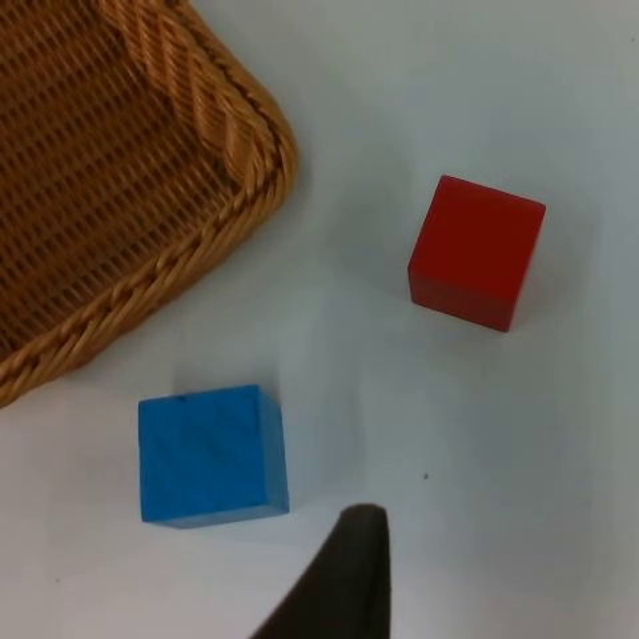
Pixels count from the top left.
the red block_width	4.9 cm.
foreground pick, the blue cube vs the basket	The blue cube.
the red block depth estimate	35.4 cm.
